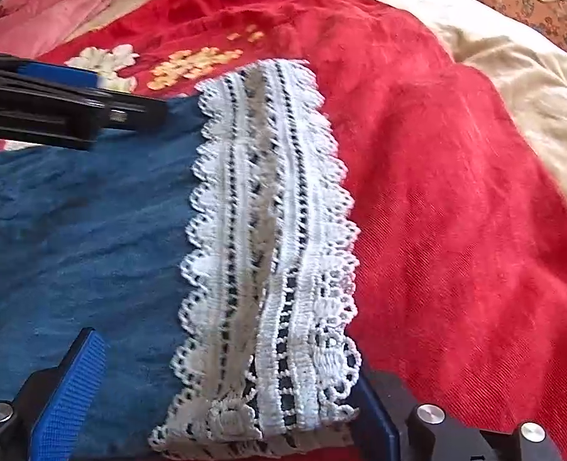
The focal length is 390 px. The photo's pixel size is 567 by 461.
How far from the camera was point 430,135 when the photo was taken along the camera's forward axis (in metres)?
0.168

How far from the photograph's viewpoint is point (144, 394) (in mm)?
118

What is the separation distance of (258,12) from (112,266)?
336 millimetres

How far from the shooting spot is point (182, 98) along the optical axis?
22.9 cm

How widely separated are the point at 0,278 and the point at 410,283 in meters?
0.203

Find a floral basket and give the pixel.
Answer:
(544, 7)

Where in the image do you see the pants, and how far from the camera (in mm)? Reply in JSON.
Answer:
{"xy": [43, 253], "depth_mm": 174}

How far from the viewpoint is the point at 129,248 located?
0.532 ft

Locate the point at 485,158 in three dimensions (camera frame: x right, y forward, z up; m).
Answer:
(0.099, 0.166, 0.034)

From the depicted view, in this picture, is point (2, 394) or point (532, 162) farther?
point (532, 162)

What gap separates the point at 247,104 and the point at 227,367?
0.481ft

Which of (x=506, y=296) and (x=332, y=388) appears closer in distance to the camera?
(x=332, y=388)

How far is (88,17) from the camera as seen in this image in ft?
3.420

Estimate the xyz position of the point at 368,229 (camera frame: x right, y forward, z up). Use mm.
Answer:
(32, 141, 0)

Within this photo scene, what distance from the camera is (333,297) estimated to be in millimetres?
112

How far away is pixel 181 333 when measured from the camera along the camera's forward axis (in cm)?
13.0

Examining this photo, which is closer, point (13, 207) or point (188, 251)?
point (188, 251)

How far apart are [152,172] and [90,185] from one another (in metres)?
0.043

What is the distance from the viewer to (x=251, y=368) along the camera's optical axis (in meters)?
0.100
